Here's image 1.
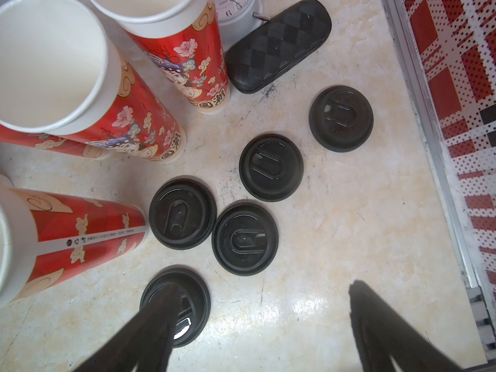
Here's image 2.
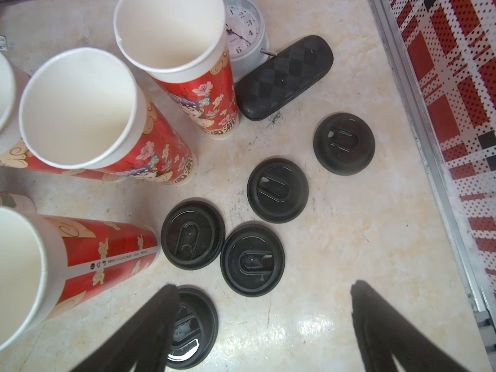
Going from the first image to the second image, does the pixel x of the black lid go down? no
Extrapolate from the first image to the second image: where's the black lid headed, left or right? right
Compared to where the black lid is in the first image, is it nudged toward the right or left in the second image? right
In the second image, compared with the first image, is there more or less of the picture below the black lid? more
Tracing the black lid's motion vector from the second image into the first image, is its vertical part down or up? down
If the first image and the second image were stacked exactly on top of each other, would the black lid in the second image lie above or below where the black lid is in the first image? above
